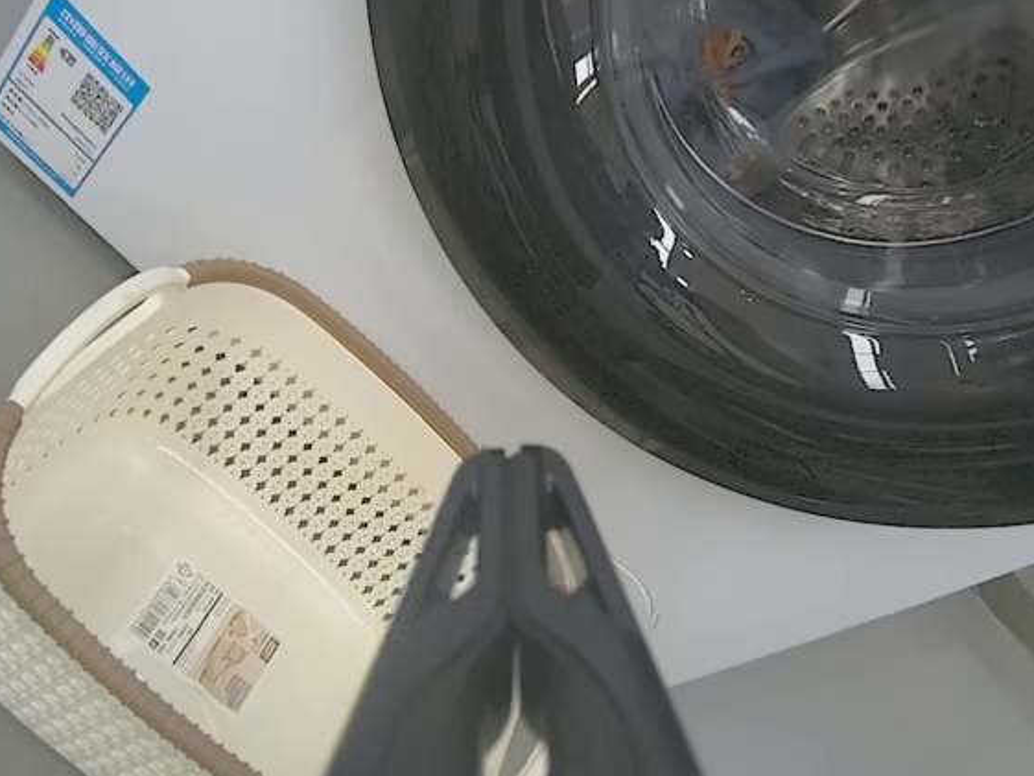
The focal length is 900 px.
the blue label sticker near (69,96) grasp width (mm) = 68
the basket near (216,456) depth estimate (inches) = 20.9
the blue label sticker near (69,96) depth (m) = 0.485
